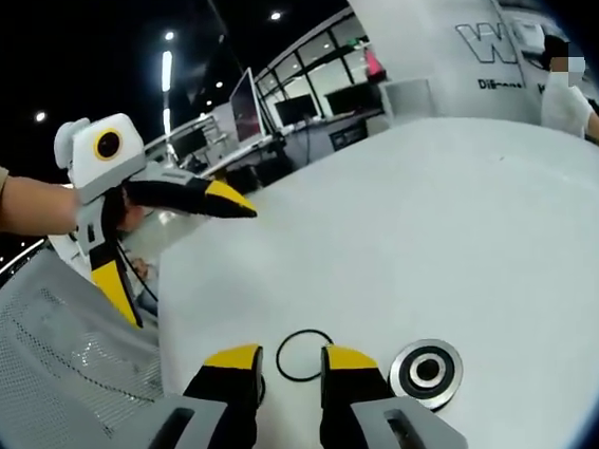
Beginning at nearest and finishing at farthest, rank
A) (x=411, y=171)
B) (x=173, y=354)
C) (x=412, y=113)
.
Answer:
(x=173, y=354), (x=411, y=171), (x=412, y=113)

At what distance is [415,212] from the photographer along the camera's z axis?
0.810 feet

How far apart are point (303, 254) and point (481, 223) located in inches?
8.20

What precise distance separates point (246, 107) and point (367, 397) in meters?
0.789

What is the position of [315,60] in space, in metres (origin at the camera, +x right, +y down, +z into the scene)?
(0.292, -2.666, 2.926)

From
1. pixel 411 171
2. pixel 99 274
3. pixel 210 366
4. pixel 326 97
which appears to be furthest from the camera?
pixel 326 97

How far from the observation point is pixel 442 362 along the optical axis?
82mm

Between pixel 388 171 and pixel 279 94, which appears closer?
pixel 388 171

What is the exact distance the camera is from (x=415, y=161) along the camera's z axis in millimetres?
396

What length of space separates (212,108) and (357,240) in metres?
4.968

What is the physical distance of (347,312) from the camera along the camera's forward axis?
0.163 m

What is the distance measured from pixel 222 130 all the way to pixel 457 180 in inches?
181.06

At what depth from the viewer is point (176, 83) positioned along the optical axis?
2.728 metres

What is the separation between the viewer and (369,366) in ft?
0.247

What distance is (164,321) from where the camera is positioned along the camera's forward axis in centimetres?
22.0

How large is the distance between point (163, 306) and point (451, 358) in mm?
318

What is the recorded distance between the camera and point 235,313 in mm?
202

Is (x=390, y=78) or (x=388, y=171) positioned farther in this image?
(x=390, y=78)

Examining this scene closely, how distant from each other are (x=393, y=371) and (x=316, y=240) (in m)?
0.190

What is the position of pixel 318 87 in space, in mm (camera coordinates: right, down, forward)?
(341, -2292, 3224)

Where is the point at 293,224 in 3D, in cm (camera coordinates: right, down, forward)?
(-0.9, 0.0, 32.8)

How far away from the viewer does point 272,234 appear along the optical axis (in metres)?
0.324

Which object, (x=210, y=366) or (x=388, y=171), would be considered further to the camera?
(x=388, y=171)
